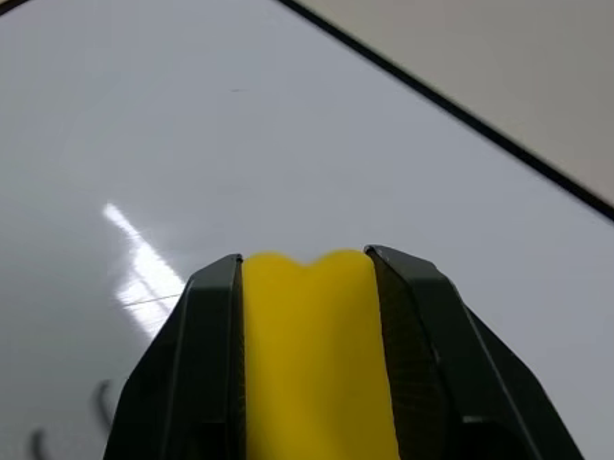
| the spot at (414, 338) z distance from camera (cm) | 7 |
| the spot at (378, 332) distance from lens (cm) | 9 |
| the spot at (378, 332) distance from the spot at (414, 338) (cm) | 2 |
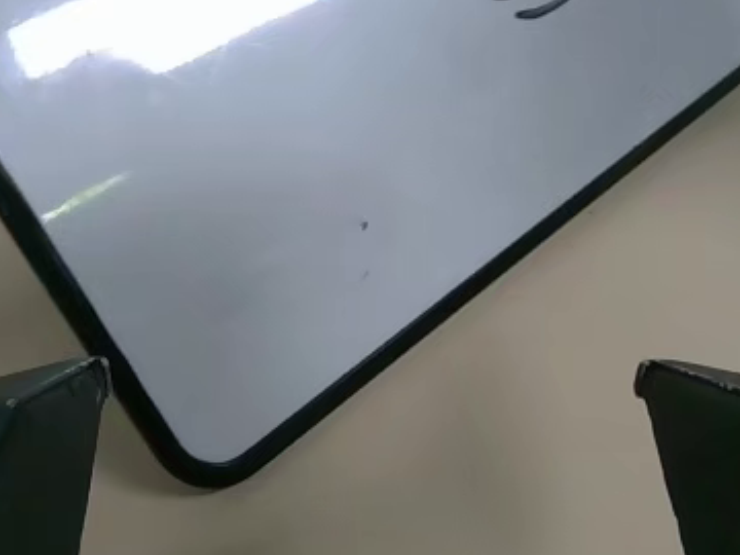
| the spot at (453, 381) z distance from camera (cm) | 15 |
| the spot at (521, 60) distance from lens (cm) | 17 |
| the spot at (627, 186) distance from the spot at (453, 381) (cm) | 7 |
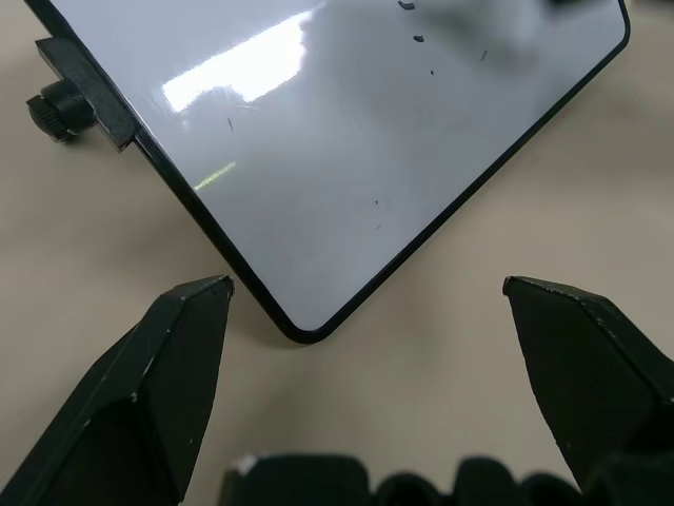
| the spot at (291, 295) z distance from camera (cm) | 13 |
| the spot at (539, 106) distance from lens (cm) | 18 |
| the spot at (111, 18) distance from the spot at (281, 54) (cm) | 5 |
